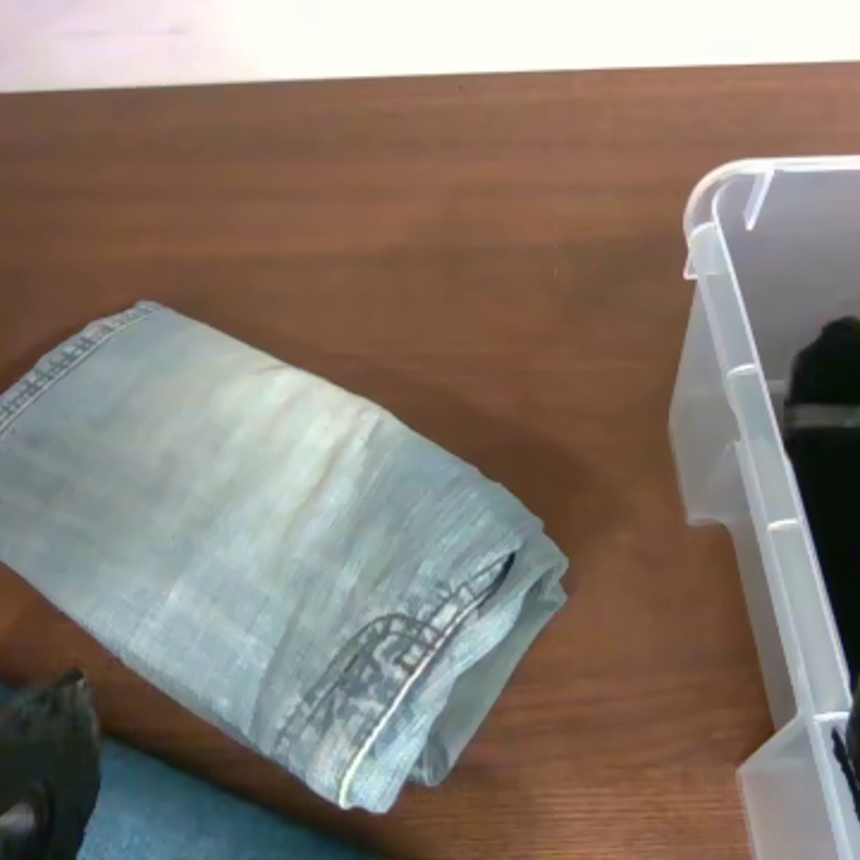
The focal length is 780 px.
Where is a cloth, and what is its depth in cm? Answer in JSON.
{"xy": [299, 564], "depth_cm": 30.9}
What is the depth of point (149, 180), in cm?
47.5
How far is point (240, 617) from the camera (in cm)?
30.6
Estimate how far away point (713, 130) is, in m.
0.49
